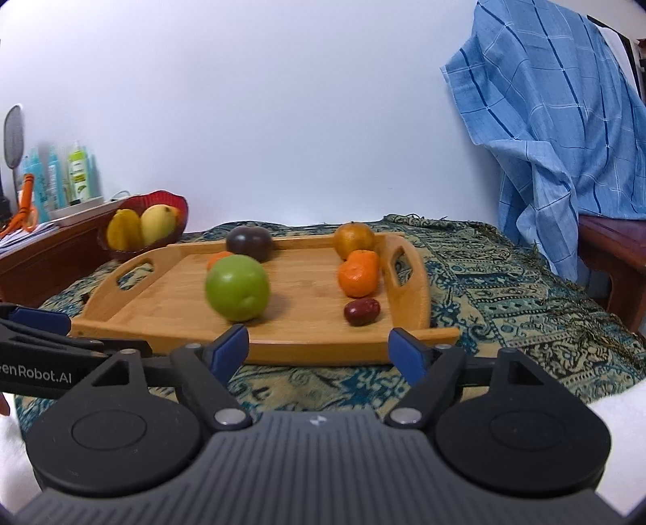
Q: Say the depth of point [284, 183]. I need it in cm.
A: 72.8 cm
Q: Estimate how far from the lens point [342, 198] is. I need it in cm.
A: 72.7 cm
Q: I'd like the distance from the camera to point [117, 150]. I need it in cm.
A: 72.6 cm
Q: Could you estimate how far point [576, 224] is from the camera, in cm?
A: 41.4 cm
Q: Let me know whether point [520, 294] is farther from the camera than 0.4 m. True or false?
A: False
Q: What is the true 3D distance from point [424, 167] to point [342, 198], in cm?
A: 22.0 cm
